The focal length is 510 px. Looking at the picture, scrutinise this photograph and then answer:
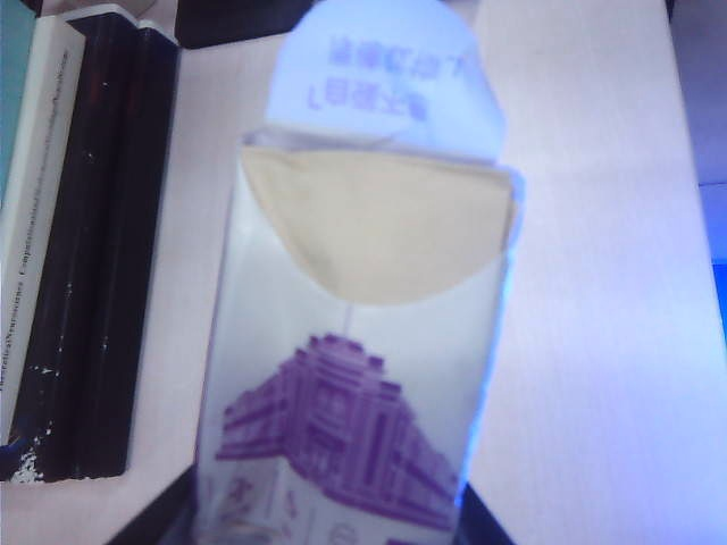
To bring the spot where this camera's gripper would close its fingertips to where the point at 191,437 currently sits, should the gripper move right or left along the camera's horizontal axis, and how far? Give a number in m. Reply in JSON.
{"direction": "left", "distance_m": 0.096}

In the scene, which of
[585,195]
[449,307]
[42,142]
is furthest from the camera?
[42,142]

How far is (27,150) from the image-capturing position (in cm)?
29.2

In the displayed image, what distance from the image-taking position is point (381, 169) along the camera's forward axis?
8.9 centimetres

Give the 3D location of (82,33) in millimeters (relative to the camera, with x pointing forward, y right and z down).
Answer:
(334, -188, -155)

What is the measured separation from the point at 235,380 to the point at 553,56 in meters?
0.284

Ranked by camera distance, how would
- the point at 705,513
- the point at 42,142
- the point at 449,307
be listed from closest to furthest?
the point at 449,307
the point at 705,513
the point at 42,142

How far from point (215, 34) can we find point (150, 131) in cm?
8.7

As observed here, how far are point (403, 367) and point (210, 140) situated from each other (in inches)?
12.11

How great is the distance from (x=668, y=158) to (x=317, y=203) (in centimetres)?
24.8

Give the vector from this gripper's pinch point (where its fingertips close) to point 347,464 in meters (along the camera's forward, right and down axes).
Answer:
(-0.009, 0.005, -0.006)

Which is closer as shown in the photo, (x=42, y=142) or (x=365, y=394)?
(x=365, y=394)

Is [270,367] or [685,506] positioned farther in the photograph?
[685,506]

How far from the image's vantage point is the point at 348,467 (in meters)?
0.086

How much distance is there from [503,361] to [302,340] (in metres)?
0.195

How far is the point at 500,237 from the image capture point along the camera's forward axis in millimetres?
82

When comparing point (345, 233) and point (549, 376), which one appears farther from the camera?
point (549, 376)

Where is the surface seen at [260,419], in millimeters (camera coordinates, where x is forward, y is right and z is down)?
(92, -20, 26)

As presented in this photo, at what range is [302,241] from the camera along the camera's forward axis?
91 mm

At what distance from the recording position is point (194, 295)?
32.3cm

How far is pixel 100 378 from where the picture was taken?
0.963 ft

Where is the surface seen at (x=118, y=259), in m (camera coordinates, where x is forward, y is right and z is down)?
(0.312, -0.153, -0.009)

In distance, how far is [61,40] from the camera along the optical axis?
316 mm

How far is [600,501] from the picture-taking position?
24.1 cm

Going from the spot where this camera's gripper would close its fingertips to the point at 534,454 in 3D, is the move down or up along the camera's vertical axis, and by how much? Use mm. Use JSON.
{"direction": "down", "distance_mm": 50}

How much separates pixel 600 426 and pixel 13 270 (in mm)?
313

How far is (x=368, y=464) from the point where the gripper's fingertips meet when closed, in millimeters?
15
